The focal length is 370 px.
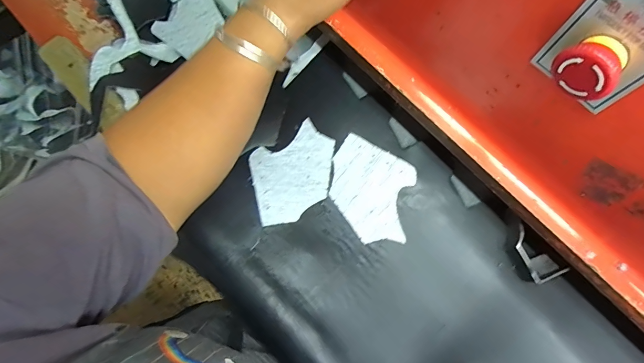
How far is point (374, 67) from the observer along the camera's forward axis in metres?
0.425

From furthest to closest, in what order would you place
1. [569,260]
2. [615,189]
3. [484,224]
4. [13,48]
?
[13,48] > [484,224] > [569,260] > [615,189]

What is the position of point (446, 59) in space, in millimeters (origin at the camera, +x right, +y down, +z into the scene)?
(181, -177, 531)

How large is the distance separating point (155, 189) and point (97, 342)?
0.125 m

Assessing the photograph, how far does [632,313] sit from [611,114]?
0.231 metres

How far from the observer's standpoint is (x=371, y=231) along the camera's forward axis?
44.1 centimetres

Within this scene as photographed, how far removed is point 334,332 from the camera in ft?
1.306

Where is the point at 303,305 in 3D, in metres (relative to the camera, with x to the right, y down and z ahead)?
(-0.021, 0.136, 0.403)

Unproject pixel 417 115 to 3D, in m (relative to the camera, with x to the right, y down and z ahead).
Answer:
(0.109, -0.075, 0.416)

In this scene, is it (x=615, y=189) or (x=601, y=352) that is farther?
(x=601, y=352)

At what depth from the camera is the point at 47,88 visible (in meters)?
0.818

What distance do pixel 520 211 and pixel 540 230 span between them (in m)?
0.028

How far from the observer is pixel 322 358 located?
0.382 metres

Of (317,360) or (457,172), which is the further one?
(457,172)

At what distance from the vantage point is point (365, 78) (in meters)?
0.487

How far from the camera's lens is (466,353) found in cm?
41.4

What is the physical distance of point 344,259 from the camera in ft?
1.415

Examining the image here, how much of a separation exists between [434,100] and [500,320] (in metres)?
0.263

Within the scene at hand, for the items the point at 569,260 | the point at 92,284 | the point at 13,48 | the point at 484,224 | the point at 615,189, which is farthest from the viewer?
the point at 13,48

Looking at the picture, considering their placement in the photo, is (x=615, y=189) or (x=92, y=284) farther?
(x=615, y=189)

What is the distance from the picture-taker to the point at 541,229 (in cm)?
38.6

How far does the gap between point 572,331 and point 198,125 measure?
1.471 ft

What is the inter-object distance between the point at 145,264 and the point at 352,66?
13.65 inches
